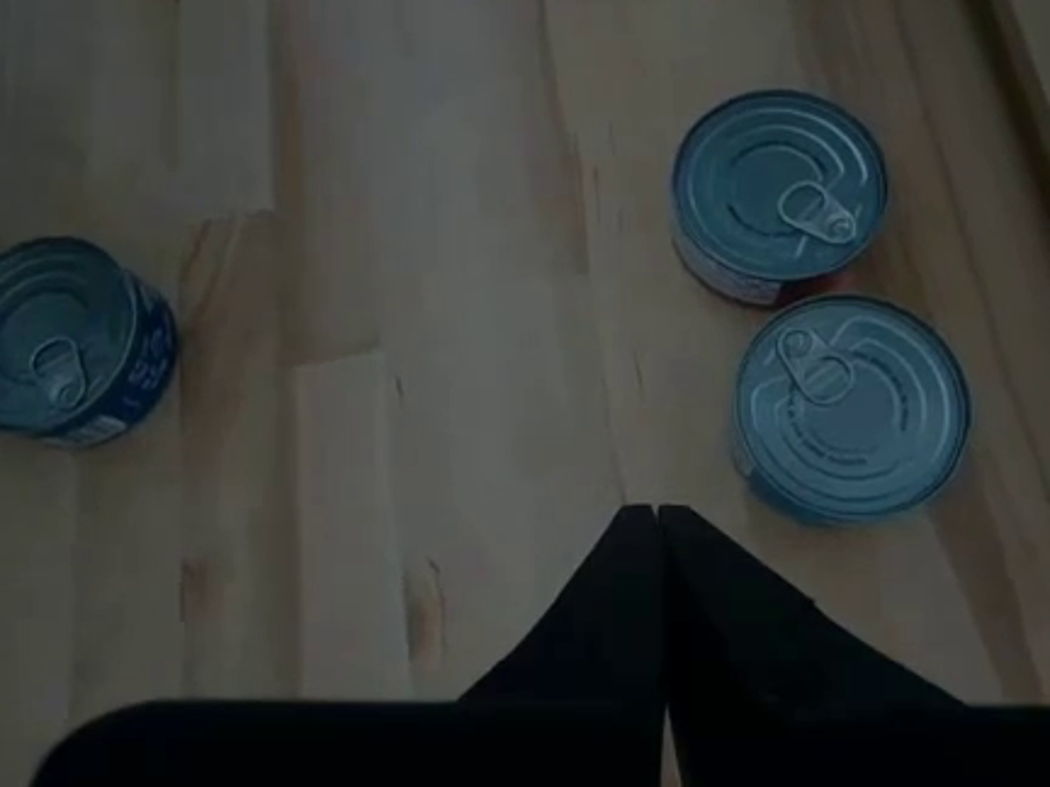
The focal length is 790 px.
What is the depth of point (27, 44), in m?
0.40
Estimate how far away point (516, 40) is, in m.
0.38
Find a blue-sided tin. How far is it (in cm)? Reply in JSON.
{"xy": [781, 171], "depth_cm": 31.6}
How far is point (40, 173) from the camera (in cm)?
38.0
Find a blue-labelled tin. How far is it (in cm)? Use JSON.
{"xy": [57, 346], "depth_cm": 32.0}
